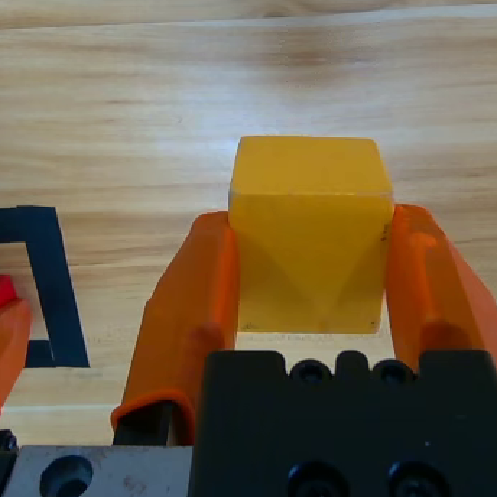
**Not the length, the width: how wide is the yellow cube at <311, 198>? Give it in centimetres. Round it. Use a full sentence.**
Side to side, the width of the yellow cube at <311, 198> is about 4 centimetres.

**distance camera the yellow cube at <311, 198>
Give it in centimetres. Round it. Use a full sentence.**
The yellow cube at <311, 198> is at a depth of 13 centimetres.

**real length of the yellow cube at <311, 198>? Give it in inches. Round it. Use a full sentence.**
Taking its longest dimension, the yellow cube at <311, 198> measures about 2 inches.

